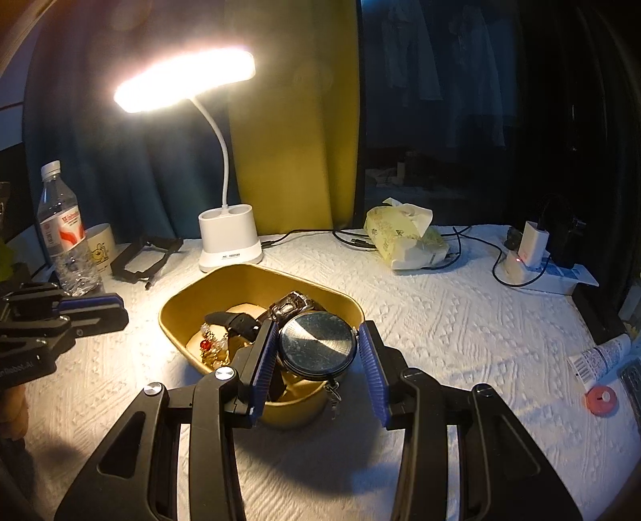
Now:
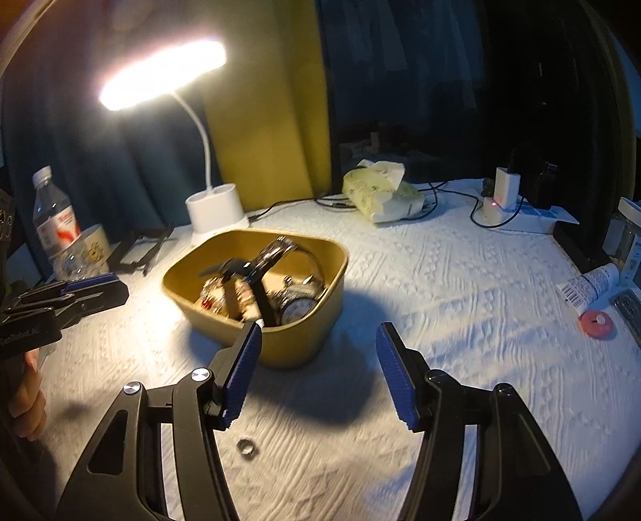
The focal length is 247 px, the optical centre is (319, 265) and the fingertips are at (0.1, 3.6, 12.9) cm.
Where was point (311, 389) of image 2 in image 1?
[305, 454]
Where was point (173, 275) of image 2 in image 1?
[174, 308]
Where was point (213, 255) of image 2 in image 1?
[219, 291]
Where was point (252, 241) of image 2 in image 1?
[263, 278]
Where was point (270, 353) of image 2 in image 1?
[269, 414]
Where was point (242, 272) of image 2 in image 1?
[250, 334]
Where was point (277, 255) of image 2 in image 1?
[290, 314]
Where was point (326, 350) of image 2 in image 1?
[326, 415]
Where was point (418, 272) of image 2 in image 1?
[433, 334]
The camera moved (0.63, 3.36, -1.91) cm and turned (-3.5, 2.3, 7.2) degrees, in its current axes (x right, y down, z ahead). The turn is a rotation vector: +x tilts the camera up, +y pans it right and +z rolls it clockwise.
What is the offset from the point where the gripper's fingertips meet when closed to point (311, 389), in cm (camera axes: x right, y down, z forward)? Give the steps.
Match in image 1: (305, 454)
Lens distortion: too large to triangulate
Estimated depth ≈ 15.8 cm
Right of the camera ≈ -0.6 cm
Down from the camera ≈ 8.8 cm
Offset = (right, down, depth) - fingertips = (-0.6, 8.8, 15.8) - (0.1, 3.6, 12.9) = (-0.7, 5.2, 2.9) cm
If I closed now, would that point be between the fingertips? no
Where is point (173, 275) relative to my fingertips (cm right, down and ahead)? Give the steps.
Match in image 1: (174, 308)
Lens distortion: too large to triangulate
Estimated depth ≈ 21.4 cm
Right of the camera ≈ -14.4 cm
Down from the camera ≈ 1.0 cm
Offset = (right, down, depth) - fingertips = (-14.4, 1.0, 21.4) - (0.1, 3.6, 12.9) = (-14.5, -2.6, 8.5) cm
If I closed now, would that point be between the fingertips? no
